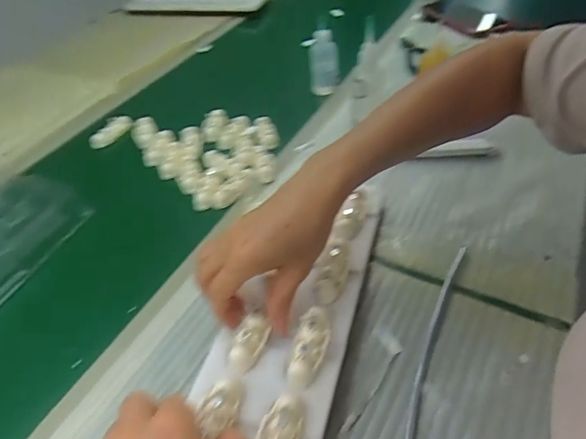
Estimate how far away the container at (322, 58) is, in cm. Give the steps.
Opposite edges: (322, 29), (325, 95)
Physical span: about 9.7 cm
Span in the image = sqrt((325 - 322)^2 + (95 - 29)^2) = 66 px
Focal length: about 450 px
Distance = focal length * physical span / span in the image = 450 * 9.7 / 66 = 66.1 cm
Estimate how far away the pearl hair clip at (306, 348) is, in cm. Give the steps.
Opposite edges: (322, 307), (295, 391)
Physical span: about 6.6 cm
Span in the image = sqrt((322 - 295)^2 + (391 - 307)^2) = 88 px
Distance = focal length * physical span / span in the image = 450 * 6.6 / 88 = 33.8 cm
